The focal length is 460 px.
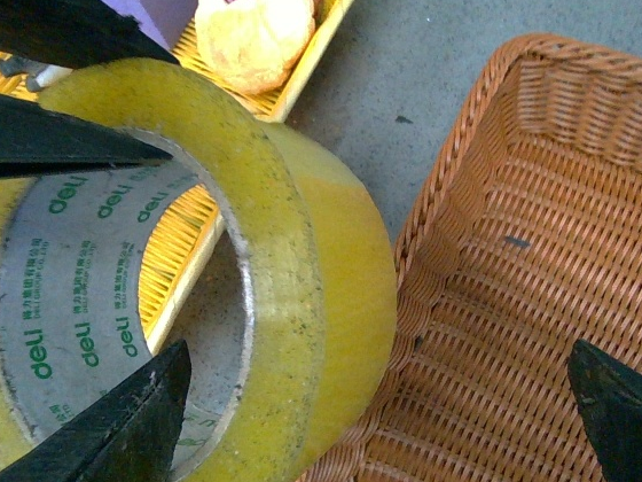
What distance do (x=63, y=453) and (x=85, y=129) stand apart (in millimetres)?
61

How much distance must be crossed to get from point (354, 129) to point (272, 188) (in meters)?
0.279

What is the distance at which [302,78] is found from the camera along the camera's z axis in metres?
0.296

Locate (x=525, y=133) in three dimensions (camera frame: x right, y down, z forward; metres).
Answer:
(0.144, -0.076, 0.318)

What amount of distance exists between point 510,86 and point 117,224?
0.253 metres

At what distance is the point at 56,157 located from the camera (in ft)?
0.293

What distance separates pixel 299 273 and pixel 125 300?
3.71 inches

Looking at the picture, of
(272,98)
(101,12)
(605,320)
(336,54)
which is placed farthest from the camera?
(336,54)

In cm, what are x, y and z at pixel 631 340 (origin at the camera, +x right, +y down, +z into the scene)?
(18.6, 6.0, 26.6)

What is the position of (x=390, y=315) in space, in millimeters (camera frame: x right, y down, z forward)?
(17, 18, 111)

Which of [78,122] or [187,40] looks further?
[187,40]

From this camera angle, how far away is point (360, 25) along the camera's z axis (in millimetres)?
388

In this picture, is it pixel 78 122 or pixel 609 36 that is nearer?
pixel 78 122

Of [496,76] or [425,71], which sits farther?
[425,71]

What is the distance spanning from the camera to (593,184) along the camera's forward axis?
301mm

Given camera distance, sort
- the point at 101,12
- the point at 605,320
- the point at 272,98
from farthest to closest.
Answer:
the point at 272,98
the point at 605,320
the point at 101,12

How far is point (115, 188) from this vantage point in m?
0.131

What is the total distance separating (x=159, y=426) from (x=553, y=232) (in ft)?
0.906

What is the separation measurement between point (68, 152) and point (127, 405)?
0.050m

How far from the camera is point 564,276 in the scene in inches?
11.18

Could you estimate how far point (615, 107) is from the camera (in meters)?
0.284

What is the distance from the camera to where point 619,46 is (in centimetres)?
34.9

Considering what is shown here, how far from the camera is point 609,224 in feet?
0.952
